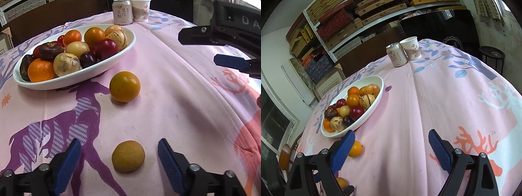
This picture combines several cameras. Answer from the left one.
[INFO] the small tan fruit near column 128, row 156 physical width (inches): 1.1
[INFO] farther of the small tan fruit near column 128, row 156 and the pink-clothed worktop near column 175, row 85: pink-clothed worktop
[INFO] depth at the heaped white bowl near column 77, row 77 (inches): 6.3
